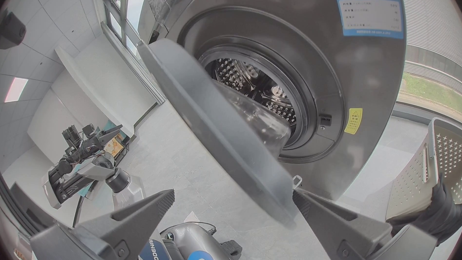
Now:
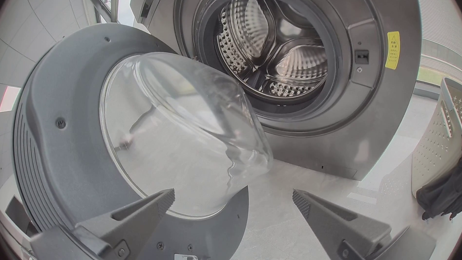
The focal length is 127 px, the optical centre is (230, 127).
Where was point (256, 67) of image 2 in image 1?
[254, 86]
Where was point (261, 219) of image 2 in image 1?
[246, 222]
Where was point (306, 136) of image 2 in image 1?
[284, 161]
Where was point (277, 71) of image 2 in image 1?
[272, 93]
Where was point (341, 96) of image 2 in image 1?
[308, 141]
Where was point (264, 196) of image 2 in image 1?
[251, 203]
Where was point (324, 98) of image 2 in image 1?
[294, 140]
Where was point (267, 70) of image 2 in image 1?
[263, 91]
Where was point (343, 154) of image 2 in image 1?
[315, 179]
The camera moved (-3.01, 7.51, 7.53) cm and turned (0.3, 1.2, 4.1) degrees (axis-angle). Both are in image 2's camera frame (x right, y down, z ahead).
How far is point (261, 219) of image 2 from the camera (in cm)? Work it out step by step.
In image 1: (246, 222)
Lens distortion: too large to triangulate
Depth by eye ~ 43.4 cm
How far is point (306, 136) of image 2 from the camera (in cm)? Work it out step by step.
In image 1: (284, 161)
Lens distortion: too large to triangulate
Depth by eye ~ 30.6 cm
